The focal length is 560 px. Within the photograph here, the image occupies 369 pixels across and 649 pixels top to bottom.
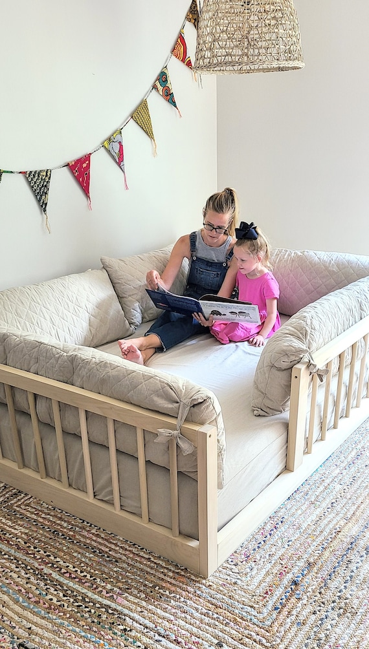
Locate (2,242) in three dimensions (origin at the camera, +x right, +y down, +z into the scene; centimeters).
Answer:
(-73, -33, 226)

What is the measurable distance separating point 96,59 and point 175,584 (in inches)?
83.1

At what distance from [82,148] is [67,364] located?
1219 mm

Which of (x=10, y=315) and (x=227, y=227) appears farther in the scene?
(x=227, y=227)

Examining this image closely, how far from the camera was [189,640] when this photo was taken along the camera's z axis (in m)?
1.37

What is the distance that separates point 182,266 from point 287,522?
1361 mm

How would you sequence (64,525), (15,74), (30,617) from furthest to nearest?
(15,74), (64,525), (30,617)

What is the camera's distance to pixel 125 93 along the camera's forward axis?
263cm

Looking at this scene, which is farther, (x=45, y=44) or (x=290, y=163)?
(x=290, y=163)

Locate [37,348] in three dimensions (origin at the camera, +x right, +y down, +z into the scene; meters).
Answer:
(-0.45, 0.07, 1.73)

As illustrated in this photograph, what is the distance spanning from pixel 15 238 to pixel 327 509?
1.58m

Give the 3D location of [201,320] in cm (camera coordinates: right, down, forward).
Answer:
(7, -2, 236)

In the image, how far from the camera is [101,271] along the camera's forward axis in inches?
99.0

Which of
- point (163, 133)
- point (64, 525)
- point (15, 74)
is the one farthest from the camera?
point (163, 133)

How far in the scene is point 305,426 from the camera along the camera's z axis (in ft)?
6.31

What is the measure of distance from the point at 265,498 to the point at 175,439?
479 millimetres

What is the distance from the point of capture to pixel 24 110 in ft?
7.23

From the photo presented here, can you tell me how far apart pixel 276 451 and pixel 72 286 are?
1084 millimetres

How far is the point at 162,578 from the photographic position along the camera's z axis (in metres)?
1.55

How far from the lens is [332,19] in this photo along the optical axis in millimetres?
2844

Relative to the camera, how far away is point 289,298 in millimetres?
2678

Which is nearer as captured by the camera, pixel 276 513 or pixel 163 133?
pixel 276 513

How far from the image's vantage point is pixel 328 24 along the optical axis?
2.86 meters
